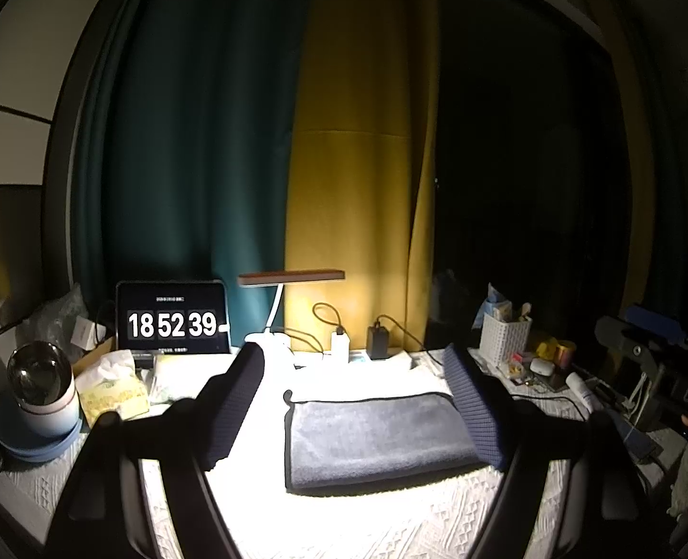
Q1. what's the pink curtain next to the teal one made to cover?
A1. it's not pink, that curtain is yellow

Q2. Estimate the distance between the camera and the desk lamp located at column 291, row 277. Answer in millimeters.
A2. 394

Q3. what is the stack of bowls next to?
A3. a yellow pack of tissues

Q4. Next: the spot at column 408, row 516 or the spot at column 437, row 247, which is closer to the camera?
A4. spot at column 408, row 516

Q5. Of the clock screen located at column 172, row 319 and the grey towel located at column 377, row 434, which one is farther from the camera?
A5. clock screen

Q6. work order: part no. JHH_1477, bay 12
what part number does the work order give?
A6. JHH_1477

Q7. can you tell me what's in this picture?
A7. a folded grey towel lies on a lamp-lit table with a white cloth, between two dark gripper arms, with a clock screen, bowls and other clutter around it and curtains behind.

